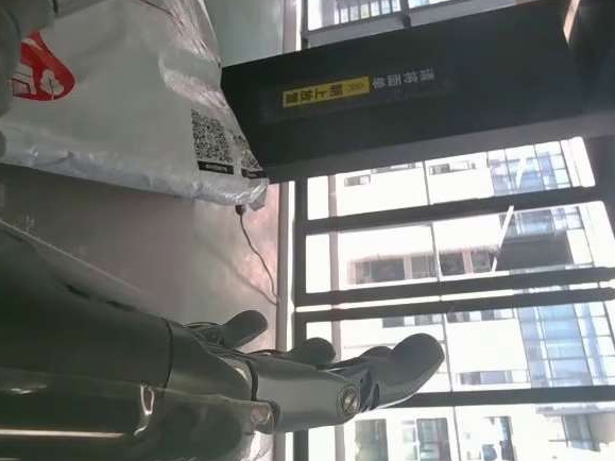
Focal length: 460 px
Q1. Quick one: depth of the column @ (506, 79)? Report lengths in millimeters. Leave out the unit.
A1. 418

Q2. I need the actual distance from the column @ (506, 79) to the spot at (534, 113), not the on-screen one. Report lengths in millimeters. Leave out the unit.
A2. 44

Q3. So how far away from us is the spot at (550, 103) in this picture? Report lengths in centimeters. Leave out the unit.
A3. 39.9

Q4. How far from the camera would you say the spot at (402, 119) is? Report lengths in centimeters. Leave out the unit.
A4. 43.1

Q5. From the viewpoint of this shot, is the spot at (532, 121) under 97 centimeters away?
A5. yes

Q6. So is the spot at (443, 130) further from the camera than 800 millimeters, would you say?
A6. no

